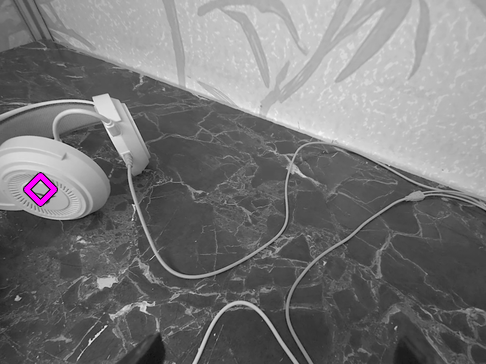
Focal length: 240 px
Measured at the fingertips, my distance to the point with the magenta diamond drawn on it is 29.1 centimetres.
